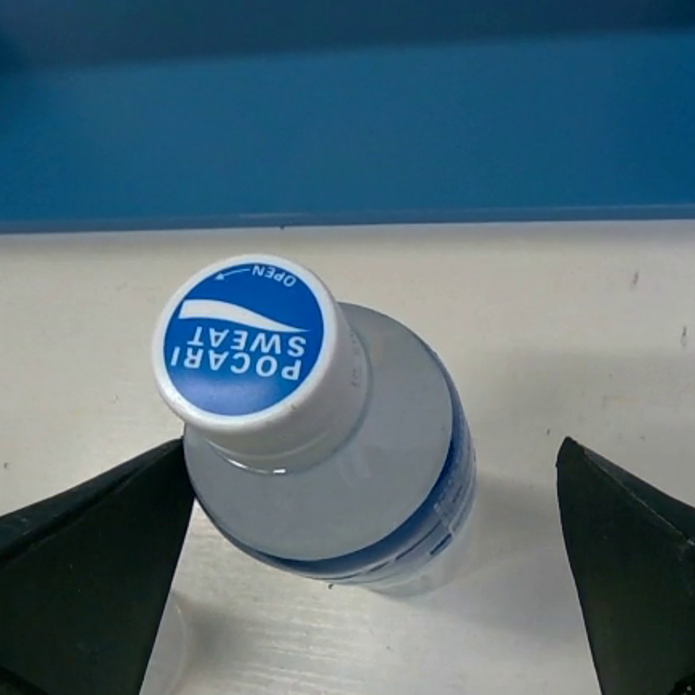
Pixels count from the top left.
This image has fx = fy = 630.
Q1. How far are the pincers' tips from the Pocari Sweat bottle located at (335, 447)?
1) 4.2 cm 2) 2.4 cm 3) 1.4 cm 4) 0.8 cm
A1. 1

